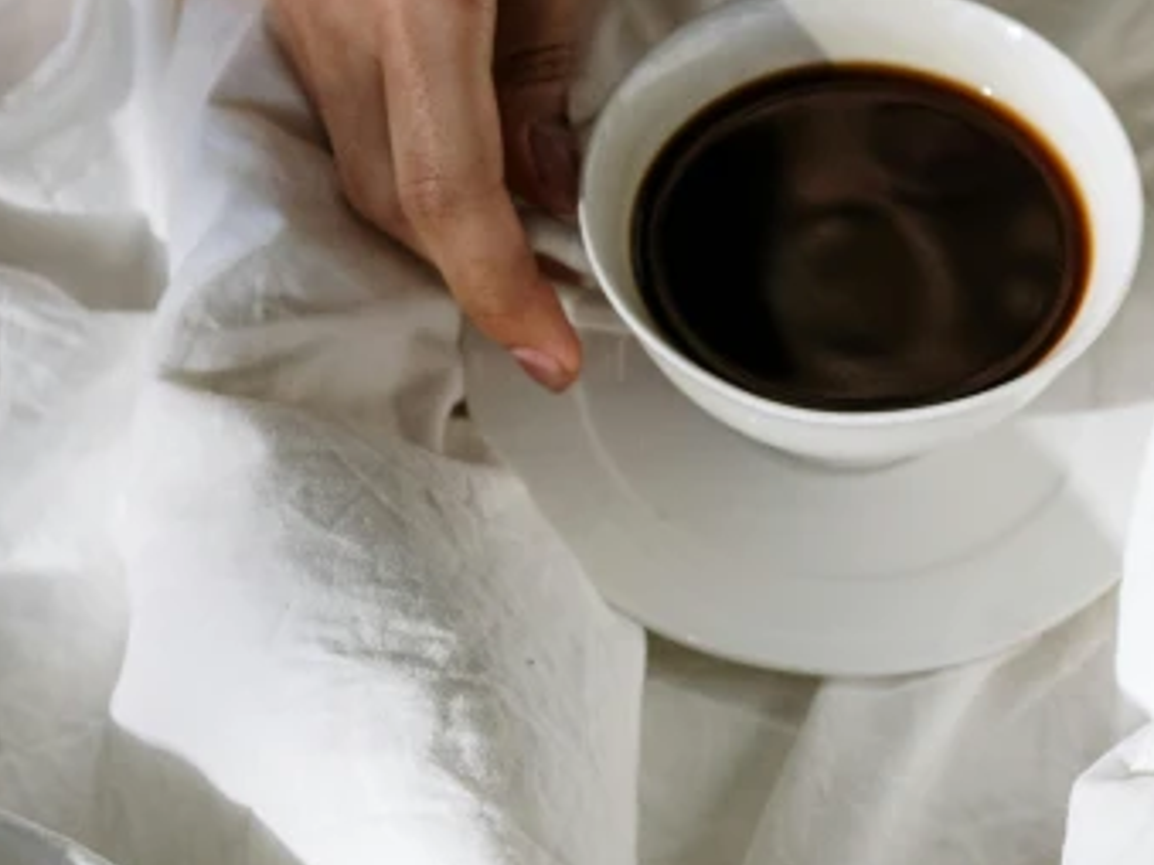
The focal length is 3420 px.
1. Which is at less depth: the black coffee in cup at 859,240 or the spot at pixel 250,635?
spot at pixel 250,635
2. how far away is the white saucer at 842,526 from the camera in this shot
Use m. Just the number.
0.595
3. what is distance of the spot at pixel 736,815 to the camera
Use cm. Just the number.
58.1
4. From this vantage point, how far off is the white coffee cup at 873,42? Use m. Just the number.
0.629
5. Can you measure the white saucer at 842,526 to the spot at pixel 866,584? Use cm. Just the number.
1.3
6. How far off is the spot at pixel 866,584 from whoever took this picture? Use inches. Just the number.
23.1
